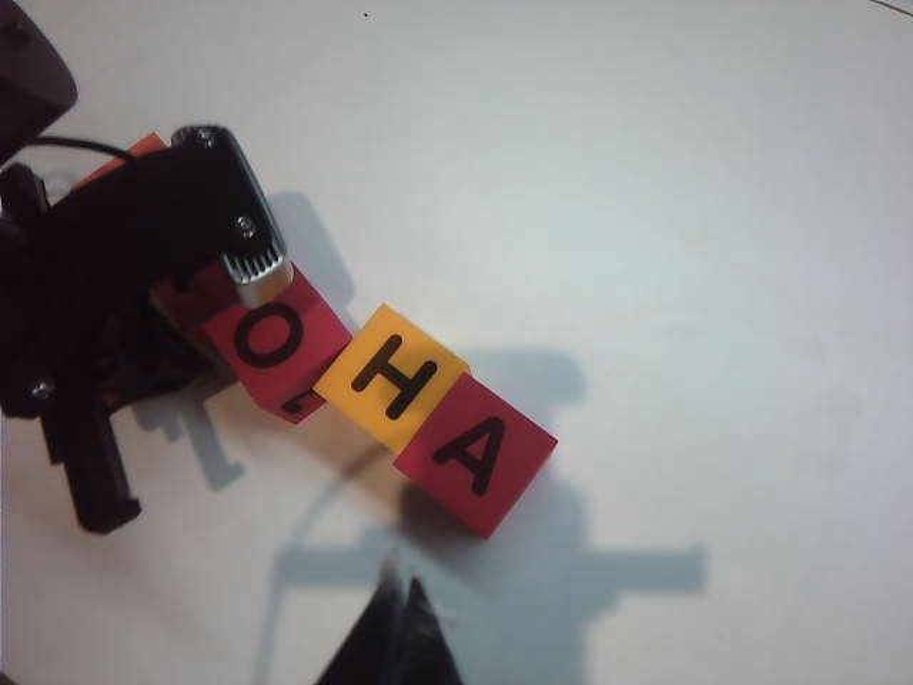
Is the yellow block at (394,371) narrow enough to fit in a gripper that opens to 0.1m?
=> yes
Quick one: the pink block at (477,453) wider than 0.1m?
=> no
where is the yellow block at (394,371) relative to the pink block at (477,453) in camera left/right, up/down, forward/back terms?
=> 0.036m to the left, 0.033m up, 0.012m forward
